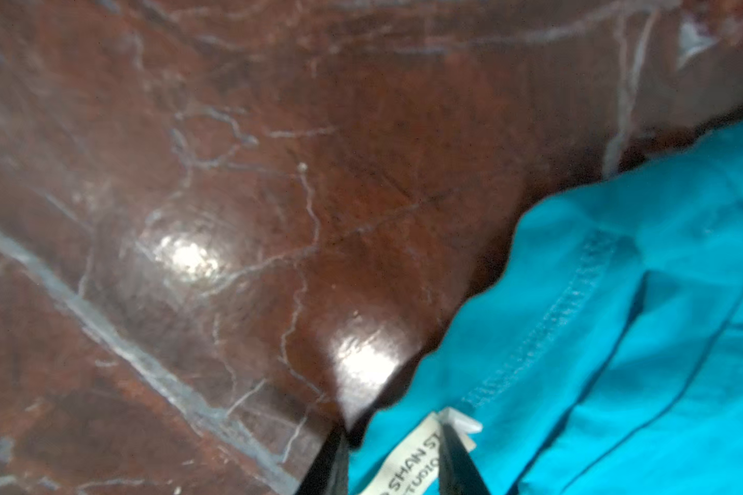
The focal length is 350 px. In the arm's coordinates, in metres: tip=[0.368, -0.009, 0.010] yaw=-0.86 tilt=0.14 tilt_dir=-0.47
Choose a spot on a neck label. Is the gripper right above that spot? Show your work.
Neck label: at (400, 489)
Spot straight below the gripper: (389, 450)
Error right in the picture ≈ 0.003 m
Error up in the picture ≈ -0.015 m
Picture right, in the arm's axes = (cos(yaw), sin(yaw)) = (cos(-0.86), sin(-0.86)) = (0.652, -0.758)
Picture up, in the arm's axes = (-sin(yaw), cos(yaw)) = (0.758, 0.652)
Move = error right · picture right + error up · picture up = 0.003 · (0.652, -0.758) + (-0.015) · (0.758, 0.652) = (-0.009, -0.012) m
Goal = tip + move = (0.368, -0.009) + (-0.009, -0.012) = (0.359, -0.021) m
Distance to move = √((-0.009)² + (-0.012)²) = 0.015 m
Lined up (within 0.02 m)? 0.015 < 0.02, so yes
